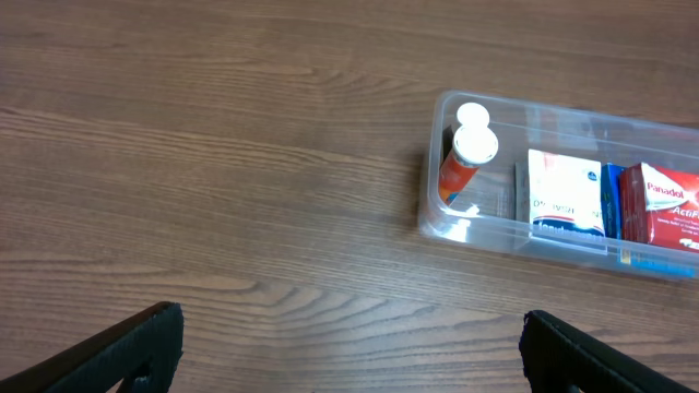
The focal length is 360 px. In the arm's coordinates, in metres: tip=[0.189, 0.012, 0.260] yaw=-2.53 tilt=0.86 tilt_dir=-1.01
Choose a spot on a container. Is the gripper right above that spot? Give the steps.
Container: pixel (474, 223)
Going straight down, the gripper lands at: (331, 340)
Offset right in the picture: about 0.120 m
Offset up in the picture: about 0.094 m
Picture right, in the arm's axes = (cos(yaw), sin(yaw)) = (cos(-2.53), sin(-2.53)) = (-0.819, -0.574)
Picture up, in the arm's axes = (-sin(yaw), cos(yaw)) = (0.574, -0.819)
Move = offset right * picture right + offset up * picture up = 0.120 * (-0.819, -0.574) + 0.094 * (0.574, -0.819) = (-0.044, -0.146) m
Target = tip + move = (0.189, 0.012) + (-0.044, -0.146) = (0.145, -0.134) m
Length of the move = sqrt((-0.044)^2 + (-0.146)^2) = 0.152 m
Lined up (within 0.02 m)? 0.152 >= 0.02, so no
